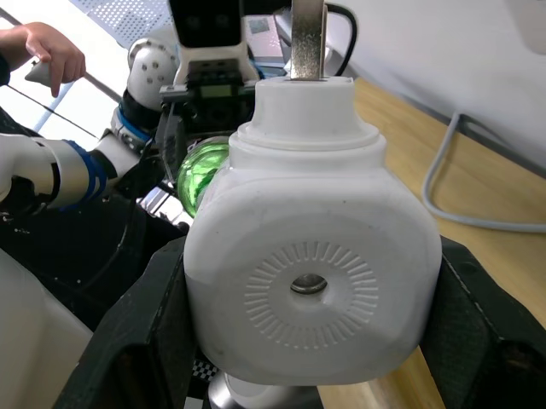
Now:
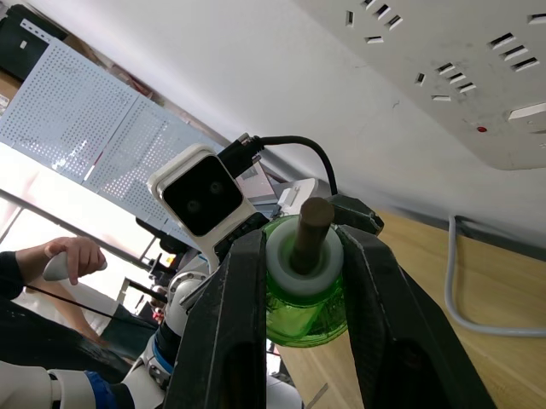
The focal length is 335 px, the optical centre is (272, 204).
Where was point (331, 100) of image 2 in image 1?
out of view
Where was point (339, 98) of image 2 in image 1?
out of view
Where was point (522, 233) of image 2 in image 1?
[515, 143]
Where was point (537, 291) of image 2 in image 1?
[506, 193]
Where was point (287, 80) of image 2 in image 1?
out of view
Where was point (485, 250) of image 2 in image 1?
[475, 149]
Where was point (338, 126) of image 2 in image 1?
out of view
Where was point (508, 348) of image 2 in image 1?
[461, 233]
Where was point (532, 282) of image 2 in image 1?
[505, 184]
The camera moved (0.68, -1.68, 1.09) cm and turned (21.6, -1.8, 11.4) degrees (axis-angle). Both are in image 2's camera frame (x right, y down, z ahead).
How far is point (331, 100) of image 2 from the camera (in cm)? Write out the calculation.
Same point in image 1: out of view, so can't triangulate
Depth by eye: about 37.4 cm
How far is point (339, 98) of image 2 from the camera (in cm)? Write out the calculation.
Same point in image 1: out of view, so can't triangulate
Depth by eye: about 35.7 cm
